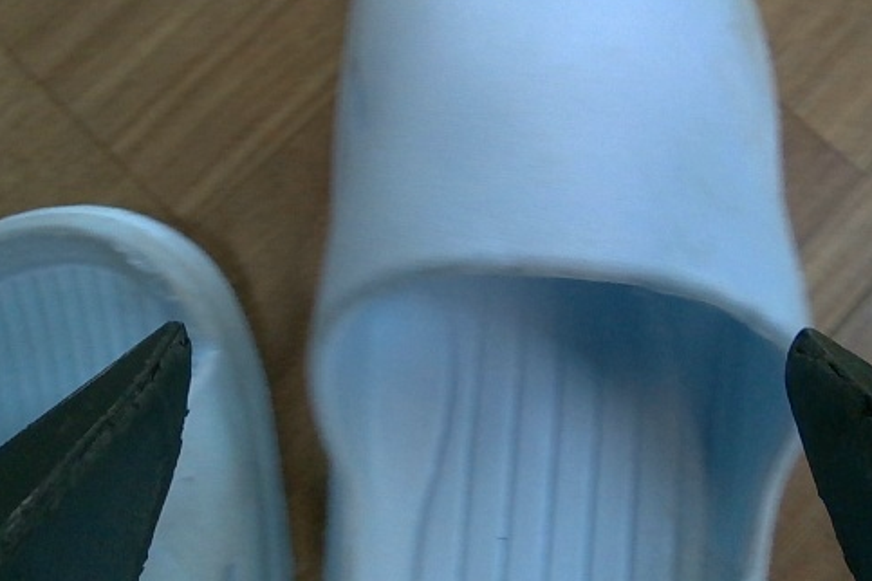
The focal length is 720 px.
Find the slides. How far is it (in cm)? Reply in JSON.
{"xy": [565, 107], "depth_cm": 11.6}
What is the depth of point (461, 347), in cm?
14.7
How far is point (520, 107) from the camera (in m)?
0.116
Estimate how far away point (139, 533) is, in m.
0.085
